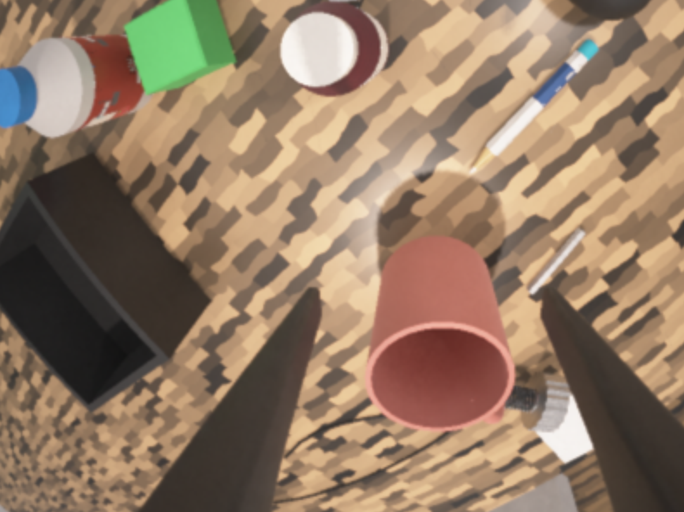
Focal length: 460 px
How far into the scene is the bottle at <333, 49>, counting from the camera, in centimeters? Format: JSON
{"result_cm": 16.7}

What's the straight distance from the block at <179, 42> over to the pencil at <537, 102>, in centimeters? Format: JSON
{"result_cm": 21.1}

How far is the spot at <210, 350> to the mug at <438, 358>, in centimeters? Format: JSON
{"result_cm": 19.5}

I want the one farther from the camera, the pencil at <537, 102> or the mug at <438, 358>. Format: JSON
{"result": "mug"}

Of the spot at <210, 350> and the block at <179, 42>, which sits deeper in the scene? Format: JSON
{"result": "spot at <210, 350>"}

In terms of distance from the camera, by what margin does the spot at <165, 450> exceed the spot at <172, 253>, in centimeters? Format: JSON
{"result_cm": 12.4}

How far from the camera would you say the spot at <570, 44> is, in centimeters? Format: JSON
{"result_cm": 22.8}

